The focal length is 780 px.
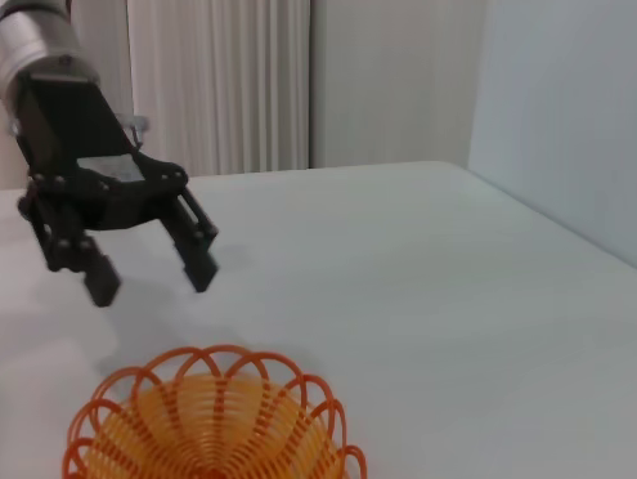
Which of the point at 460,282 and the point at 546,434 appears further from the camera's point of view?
the point at 460,282

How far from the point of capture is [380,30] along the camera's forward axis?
1.33 metres

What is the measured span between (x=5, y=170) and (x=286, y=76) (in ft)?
3.93

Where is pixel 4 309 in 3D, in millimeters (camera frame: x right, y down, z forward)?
(-218, 49, 559)

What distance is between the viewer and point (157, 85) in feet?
5.91

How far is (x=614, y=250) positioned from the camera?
0.68 m

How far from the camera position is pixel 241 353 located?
16.70 inches

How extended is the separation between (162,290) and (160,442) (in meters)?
0.20

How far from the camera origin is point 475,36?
100.4 centimetres

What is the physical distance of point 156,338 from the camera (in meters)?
0.52

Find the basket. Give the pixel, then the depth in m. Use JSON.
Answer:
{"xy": [212, 459], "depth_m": 0.399}

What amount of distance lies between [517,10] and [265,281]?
41.4 centimetres

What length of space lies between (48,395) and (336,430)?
6.64 inches

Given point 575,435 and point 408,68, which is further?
point 408,68

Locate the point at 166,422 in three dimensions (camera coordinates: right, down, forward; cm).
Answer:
(-7.8, 9.4, 40.8)

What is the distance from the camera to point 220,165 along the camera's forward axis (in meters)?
1.85

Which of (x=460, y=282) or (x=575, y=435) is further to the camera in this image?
(x=460, y=282)

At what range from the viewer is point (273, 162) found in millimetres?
1812
